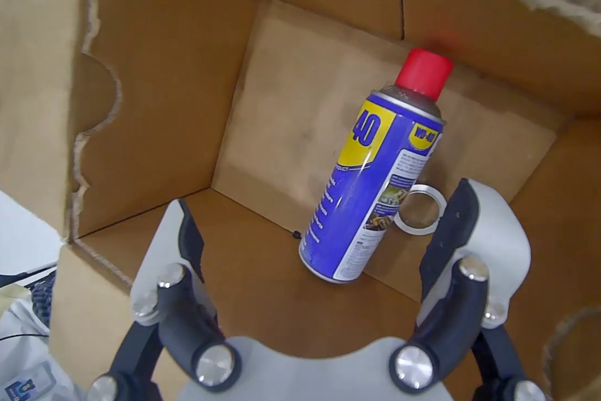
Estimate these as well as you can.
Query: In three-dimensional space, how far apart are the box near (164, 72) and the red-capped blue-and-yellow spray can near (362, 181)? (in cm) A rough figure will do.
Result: Close to 17 cm.
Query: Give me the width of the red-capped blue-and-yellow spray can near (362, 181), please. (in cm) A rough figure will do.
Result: About 6 cm across.
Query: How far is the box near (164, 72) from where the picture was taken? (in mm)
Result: Close to 191 mm.
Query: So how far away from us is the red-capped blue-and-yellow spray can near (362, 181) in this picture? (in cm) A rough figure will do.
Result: 19 cm.
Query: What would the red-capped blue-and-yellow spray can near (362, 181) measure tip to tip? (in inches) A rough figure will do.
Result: About 7 in, I think.
